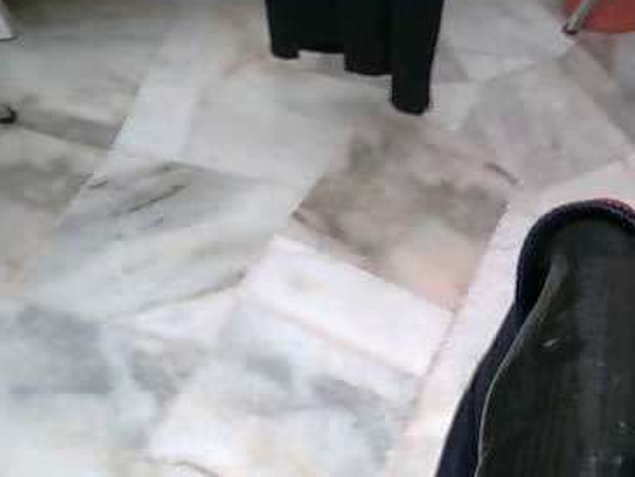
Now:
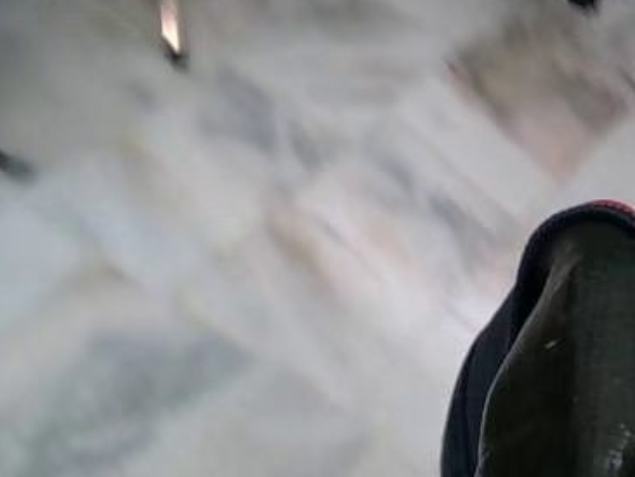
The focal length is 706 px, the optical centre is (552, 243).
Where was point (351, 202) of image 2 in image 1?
[220, 423]
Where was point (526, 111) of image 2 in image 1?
[398, 244]
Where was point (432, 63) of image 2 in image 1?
[277, 221]
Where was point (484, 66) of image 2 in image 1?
[338, 207]
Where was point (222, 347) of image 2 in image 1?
out of view
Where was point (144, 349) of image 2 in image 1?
out of view
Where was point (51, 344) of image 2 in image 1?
out of view
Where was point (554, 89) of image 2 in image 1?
[420, 207]
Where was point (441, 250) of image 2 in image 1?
[342, 445]
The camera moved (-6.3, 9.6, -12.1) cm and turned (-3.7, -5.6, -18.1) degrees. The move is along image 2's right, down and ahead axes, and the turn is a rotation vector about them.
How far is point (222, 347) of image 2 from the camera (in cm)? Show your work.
In image 1: out of view, so can't triangulate
Depth by eye ~ 82.9 cm
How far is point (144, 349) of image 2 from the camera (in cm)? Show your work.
In image 1: out of view, so can't triangulate
Depth by eye ~ 81.2 cm
